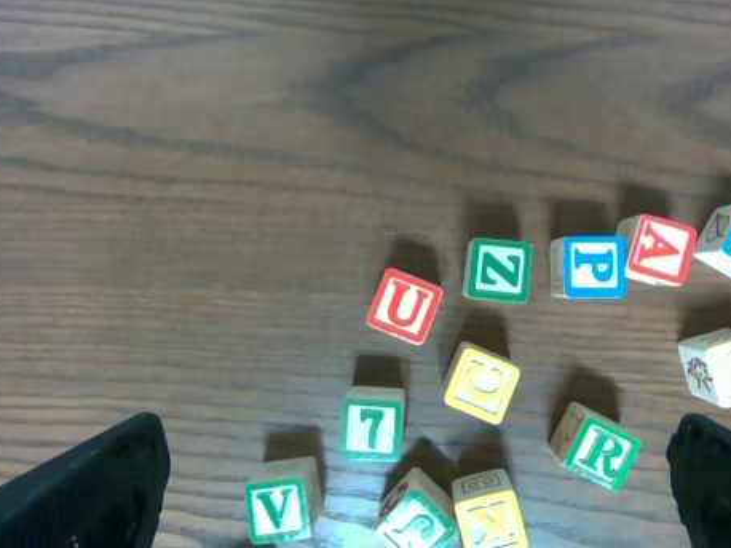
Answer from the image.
The yellow-faced wooden cube at x=482, y=374: still ahead of the fingertips after they advance 8.1 inches in the direction they face? -> No
How far do I need to slide sideways to line up with the yellow-faced wooden cube at x=482, y=374? -> Right by 1.4 inches
